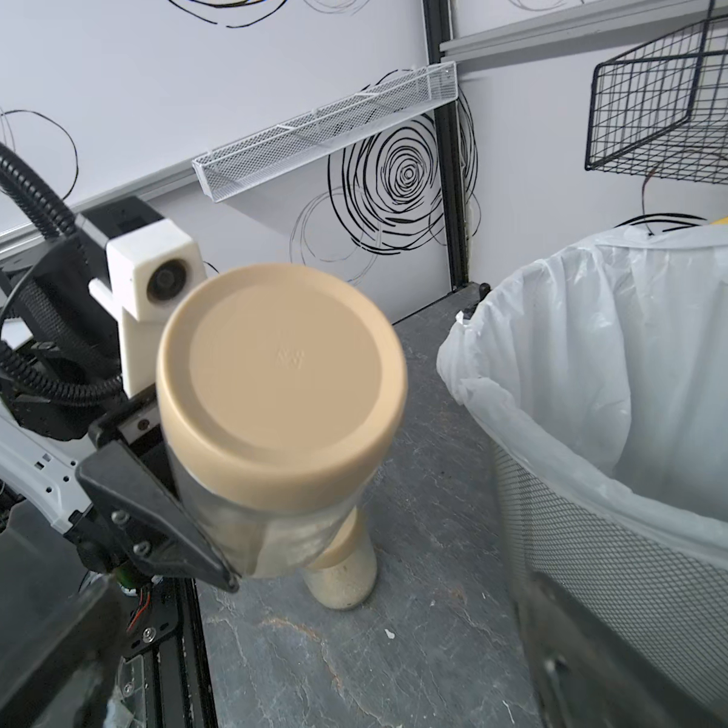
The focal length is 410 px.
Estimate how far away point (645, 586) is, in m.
0.21
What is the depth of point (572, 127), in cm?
60.6
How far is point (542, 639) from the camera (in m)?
0.09
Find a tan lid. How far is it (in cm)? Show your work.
Location: (279, 360)
Opposite edges: (157, 388), (406, 388)
Size in the image = 406 − 157 = 249 px
True size ≈ 7.4 cm
Depth = focal length × true size ÷ size in the image = 410 × 7.4 ÷ 249 = 12.2 cm
